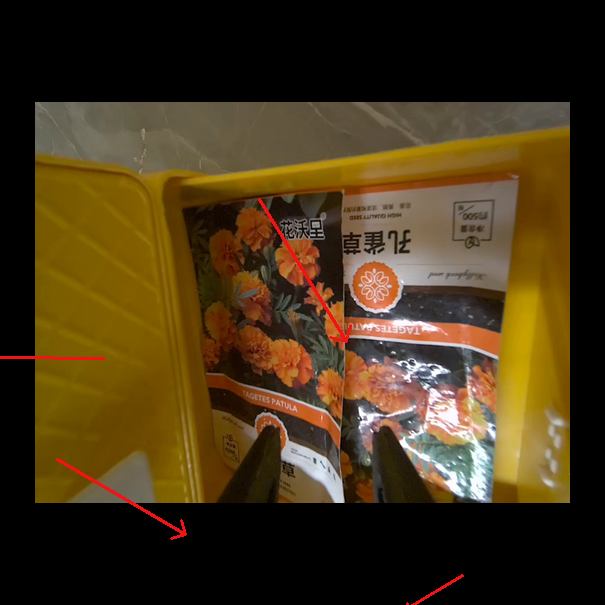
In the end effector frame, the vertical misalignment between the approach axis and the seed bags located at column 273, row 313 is 0.6 cm up.
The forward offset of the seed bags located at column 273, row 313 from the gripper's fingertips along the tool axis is 6.6 cm.
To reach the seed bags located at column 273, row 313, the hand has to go left.
